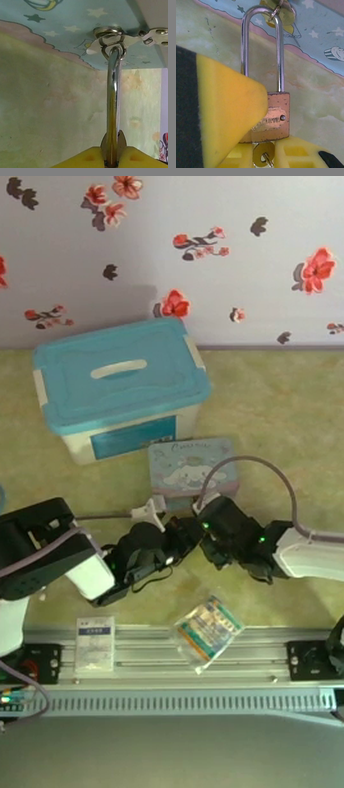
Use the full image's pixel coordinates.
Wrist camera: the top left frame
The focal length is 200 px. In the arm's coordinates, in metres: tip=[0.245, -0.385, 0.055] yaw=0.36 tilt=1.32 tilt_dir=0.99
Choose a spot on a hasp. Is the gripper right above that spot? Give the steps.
Hasp: pixel (142, 38)
Spot straight below the gripper: (43, 140)
Error right in the picture ≈ -0.007 m (as if seen from straight overhead; perspective puts the point's pixel right of the landing spot)
Error up in the picture ≈ 0.050 m
Picture right, in the arm's axes = (cos(yaw), sin(yaw)) = (cos(0.36), sin(0.36)) = (0.936, 0.352)
Picture up, in the arm's axes = (-sin(yaw), cos(yaw)) = (-0.352, 0.936)
Move = error right · picture right + error up · picture up = -0.007 · (0.936, 0.352) + 0.050 · (-0.352, 0.936) = (-0.024, 0.044) m
Target = tip + move = (0.245, -0.385) + (-0.024, 0.044) = (0.221, -0.341) m
Distance to move = √((-0.024)² + 0.044²) = 0.050 m
Lined up (within 0.02 m)? 0.050 ≥ 0.02, so no
